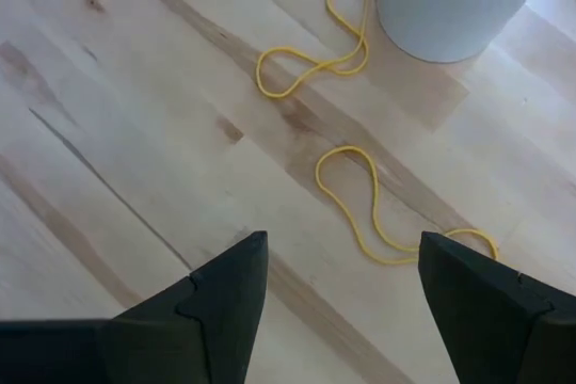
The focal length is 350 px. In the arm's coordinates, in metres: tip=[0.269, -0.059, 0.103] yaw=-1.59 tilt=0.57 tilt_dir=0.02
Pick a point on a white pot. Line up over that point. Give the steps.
White pot: pixel (441, 30)
Going straight down, the gripper lands at: (339, 257)
Gap right in the image ≈ 0.063 m
Gap up in the image ≈ 0.137 m
Image right, in the arm's axes = (cos(yaw), sin(yaw)) = (cos(-1.59), sin(-1.59)) = (-0.019, -1.000)
Image up, in the arm's axes = (-sin(yaw), cos(yaw)) = (1.000, -0.019)
Move = gap right * image right + gap up * image up = 0.063 * (-0.019, -1.000) + 0.137 * (1.000, -0.019) = (0.136, -0.066) m
New position = tip + move = (0.269, -0.059) + (0.136, -0.066) = (0.405, -0.125) m
Length of the move = sqrt(0.136^2 + (-0.066)^2) = 0.151 m
Lined up before moving (within 0.02 m)? 0.151 >= 0.02, so no
